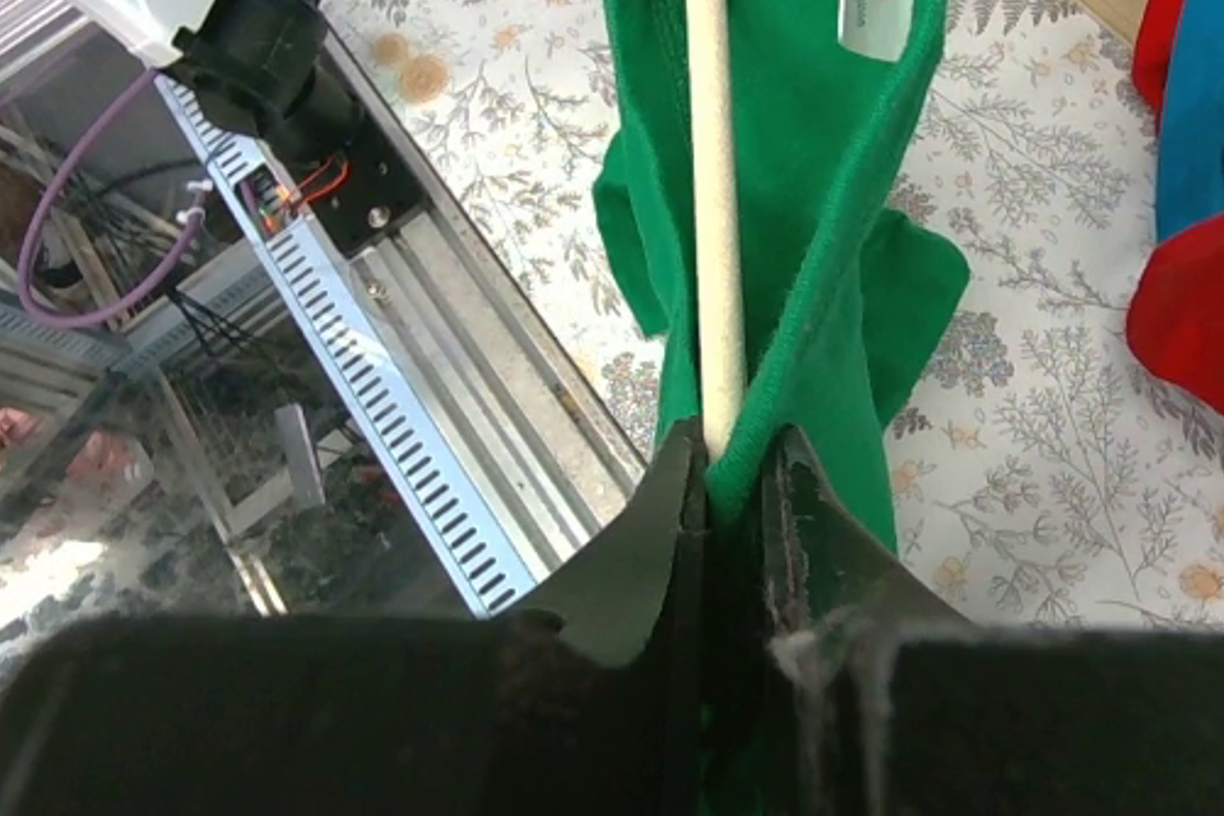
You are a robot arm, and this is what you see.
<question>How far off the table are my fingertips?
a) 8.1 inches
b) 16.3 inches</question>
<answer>b</answer>
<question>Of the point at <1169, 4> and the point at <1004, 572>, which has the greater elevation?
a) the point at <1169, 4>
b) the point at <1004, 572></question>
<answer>a</answer>
